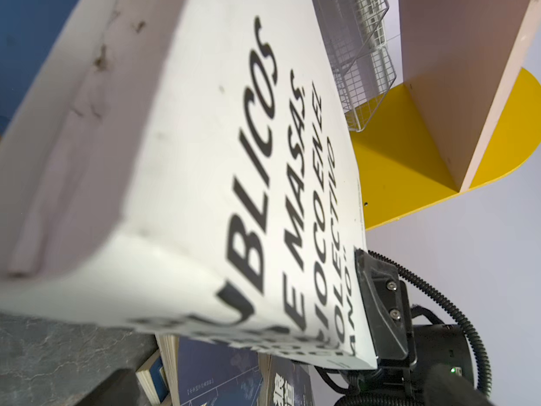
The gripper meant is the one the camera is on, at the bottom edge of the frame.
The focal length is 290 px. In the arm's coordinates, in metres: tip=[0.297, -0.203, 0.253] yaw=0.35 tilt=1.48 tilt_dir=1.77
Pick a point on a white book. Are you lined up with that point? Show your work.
White book: at (165, 209)
Spot straight below the gripper: below the image
Gap right in the image ≈ -0.072 m
Gap up in the image ≈ -0.011 m, after correcting for the viewing angle (in raw pixels, the point is above the landing spot)
Image right, in the arm's axes = (cos(yaw), sin(yaw)) = (cos(0.35), sin(0.35)) = (0.939, 0.343)
Image up, in the arm's axes = (-sin(yaw), cos(yaw)) = (-0.343, 0.939)
Move = gap right × image right + gap up × image up = -0.072 × (0.939, 0.343) + (-0.011) × (-0.343, 0.939) = (-0.064, -0.035) m
Goal = tip + move = (0.297, -0.203) + (-0.064, -0.035) = (0.233, -0.238) m
Length of the move = √((-0.064)² + (-0.035)²) = 0.073 m
Lined up (within 0.02 m)? 0.073 ≥ 0.02, so no
